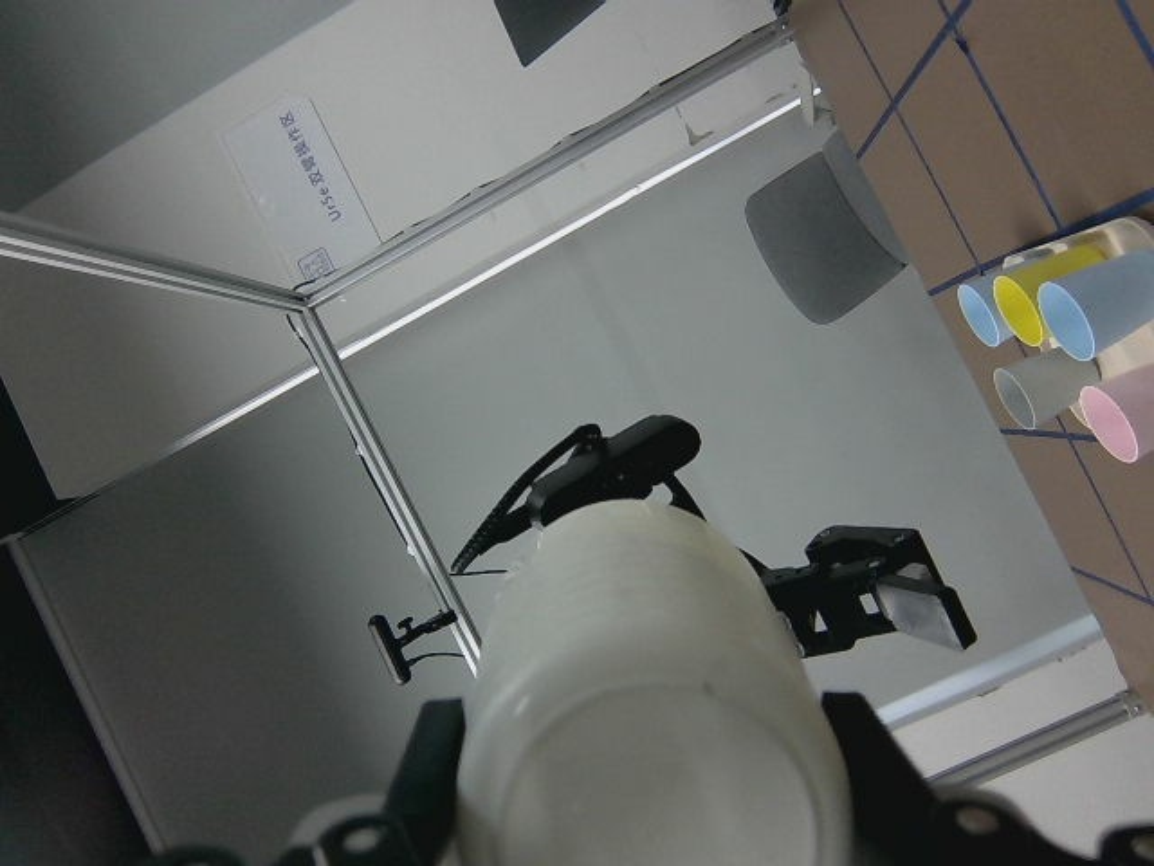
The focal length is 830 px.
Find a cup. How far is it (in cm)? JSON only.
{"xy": [1095, 305], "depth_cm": 68.4}
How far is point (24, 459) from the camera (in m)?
2.71
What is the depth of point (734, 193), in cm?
234.0
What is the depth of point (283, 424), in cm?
256.5
